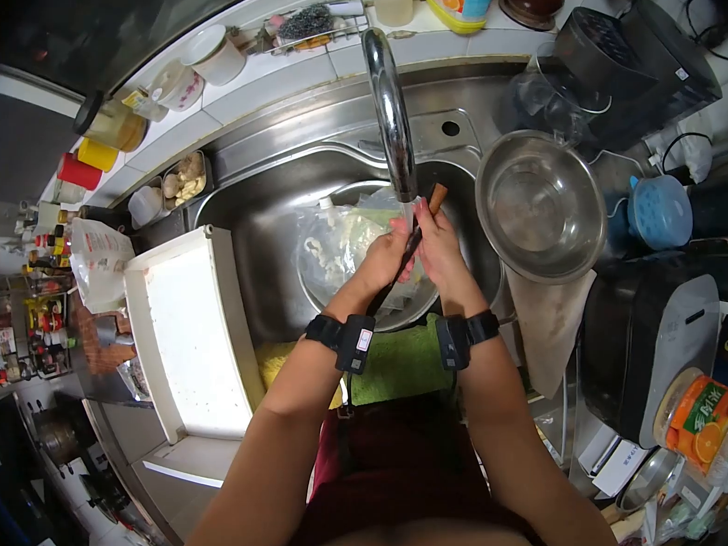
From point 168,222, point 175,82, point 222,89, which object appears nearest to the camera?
point 175,82

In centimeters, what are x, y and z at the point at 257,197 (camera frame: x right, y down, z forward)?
(-27.0, -19.1, 67.2)

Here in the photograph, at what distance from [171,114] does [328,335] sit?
1.741 feet

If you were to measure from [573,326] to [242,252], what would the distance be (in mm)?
774

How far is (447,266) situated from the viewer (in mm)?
375

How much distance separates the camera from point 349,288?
0.39m

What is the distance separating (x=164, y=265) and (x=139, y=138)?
294mm

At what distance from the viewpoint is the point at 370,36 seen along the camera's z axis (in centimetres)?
17.6

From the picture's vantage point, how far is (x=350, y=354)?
0.32 m

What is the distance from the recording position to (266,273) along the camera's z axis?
738 mm

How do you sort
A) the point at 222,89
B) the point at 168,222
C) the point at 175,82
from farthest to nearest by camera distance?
1. the point at 168,222
2. the point at 222,89
3. the point at 175,82

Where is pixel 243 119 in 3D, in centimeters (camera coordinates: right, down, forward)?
(-24.0, -30.2, 47.4)

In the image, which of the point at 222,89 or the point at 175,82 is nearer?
the point at 175,82

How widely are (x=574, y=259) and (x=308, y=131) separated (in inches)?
21.81

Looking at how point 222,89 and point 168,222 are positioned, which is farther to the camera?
point 168,222

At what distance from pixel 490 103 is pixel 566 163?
24.5 cm

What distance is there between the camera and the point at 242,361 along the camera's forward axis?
1.499ft

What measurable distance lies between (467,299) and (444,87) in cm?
52.0

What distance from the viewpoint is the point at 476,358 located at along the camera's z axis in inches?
13.19

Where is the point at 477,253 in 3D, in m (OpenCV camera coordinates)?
(0.246, -0.043, 0.589)

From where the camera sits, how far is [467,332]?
0.34 meters

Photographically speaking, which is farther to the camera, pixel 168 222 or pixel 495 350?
pixel 168 222

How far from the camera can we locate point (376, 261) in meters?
0.41
